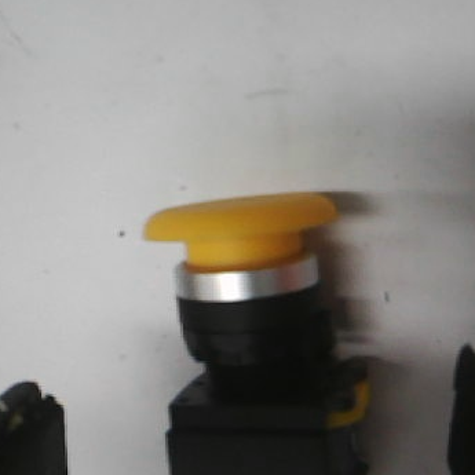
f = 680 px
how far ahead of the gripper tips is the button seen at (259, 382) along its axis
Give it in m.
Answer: 0.016 meters
